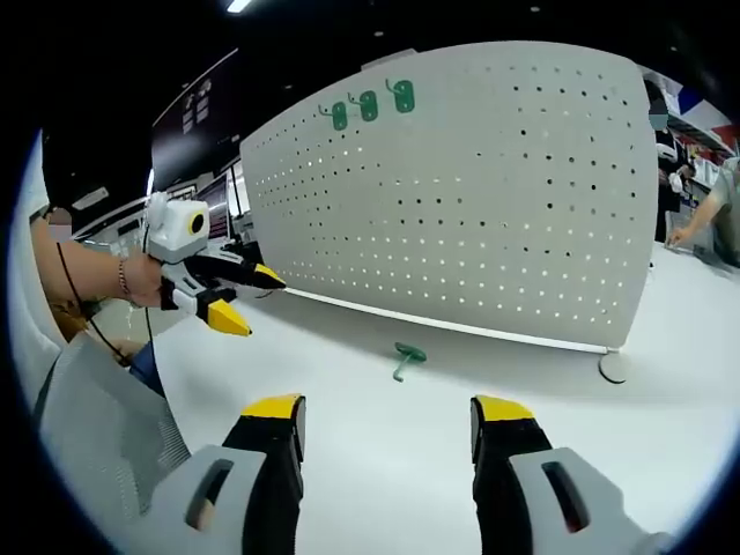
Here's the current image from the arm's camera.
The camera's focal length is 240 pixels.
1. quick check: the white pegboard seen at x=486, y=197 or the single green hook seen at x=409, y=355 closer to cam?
the white pegboard
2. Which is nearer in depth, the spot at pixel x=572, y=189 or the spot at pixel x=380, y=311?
the spot at pixel x=572, y=189
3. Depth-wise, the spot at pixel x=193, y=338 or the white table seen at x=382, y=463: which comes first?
the white table seen at x=382, y=463
